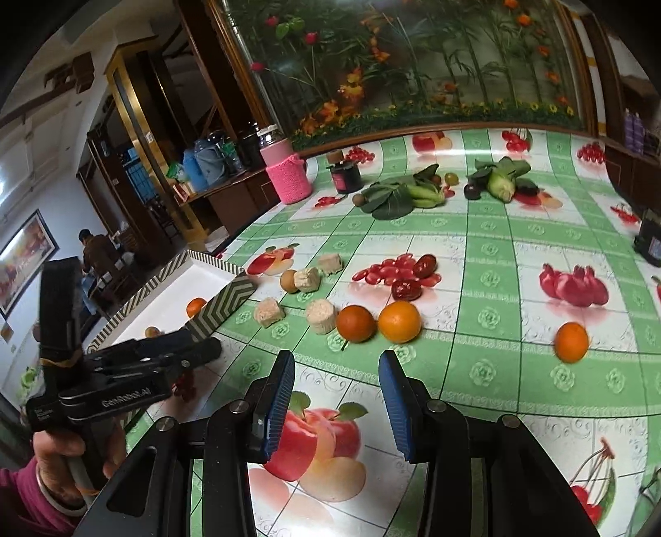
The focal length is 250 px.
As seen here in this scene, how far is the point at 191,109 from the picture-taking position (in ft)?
5.124

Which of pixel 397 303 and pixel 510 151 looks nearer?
pixel 397 303

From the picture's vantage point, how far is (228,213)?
1.625m

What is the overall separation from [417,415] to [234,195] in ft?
5.545

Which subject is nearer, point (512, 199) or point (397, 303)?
point (397, 303)

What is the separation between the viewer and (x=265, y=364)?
230 mm

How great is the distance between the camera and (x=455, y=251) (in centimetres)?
26.0

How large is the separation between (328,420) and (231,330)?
17.3 centimetres

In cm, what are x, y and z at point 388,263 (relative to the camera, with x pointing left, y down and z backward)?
(-6.3, -3.4, -28.2)

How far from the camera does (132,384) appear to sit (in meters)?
0.106

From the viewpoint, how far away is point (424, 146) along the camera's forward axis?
1.552ft

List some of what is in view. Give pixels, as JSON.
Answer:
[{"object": "smaller orange", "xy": [571, 341]}, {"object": "dark box", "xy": [651, 244]}]

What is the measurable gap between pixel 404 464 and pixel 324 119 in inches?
57.69

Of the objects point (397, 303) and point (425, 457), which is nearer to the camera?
point (425, 457)

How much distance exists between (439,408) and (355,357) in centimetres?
13.4

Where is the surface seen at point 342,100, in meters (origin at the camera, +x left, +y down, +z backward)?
(-0.049, -0.997, -1.033)

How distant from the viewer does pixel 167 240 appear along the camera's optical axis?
324.8 centimetres

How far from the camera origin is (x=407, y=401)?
81 mm
